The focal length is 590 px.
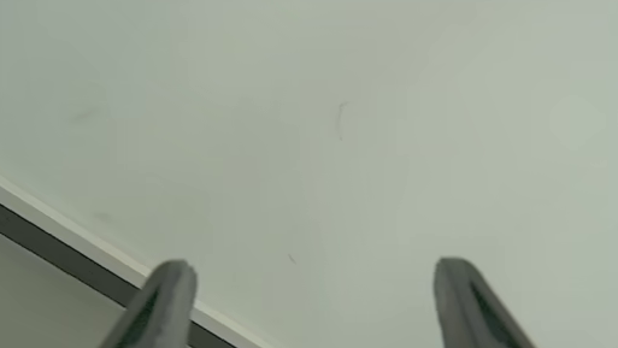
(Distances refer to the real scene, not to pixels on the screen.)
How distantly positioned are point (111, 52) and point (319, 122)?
21.9cm

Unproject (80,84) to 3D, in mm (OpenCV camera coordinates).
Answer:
(-235, -91, 611)

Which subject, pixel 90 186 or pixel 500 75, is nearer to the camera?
pixel 500 75

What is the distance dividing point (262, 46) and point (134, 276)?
32.1cm

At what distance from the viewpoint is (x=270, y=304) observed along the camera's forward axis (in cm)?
72.8

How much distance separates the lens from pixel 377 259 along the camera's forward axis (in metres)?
0.687

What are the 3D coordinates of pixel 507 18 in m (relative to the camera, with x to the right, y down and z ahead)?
(0.184, -0.143, 0.560)

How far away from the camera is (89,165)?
65.4cm

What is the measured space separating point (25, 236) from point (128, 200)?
0.140m

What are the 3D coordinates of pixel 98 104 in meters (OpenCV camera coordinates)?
(-0.220, -0.073, 0.620)

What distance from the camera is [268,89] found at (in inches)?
23.75

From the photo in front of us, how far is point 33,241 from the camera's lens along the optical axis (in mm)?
696

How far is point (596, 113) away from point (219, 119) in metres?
0.380

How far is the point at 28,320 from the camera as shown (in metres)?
0.632

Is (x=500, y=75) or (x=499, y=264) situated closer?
(x=500, y=75)

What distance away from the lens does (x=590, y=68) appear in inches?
22.62

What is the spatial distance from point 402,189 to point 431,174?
0.035m

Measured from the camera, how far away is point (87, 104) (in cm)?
62.0

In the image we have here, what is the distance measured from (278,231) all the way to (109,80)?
24.5 cm

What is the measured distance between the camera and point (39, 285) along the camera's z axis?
0.676 meters

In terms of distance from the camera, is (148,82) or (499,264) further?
(499,264)
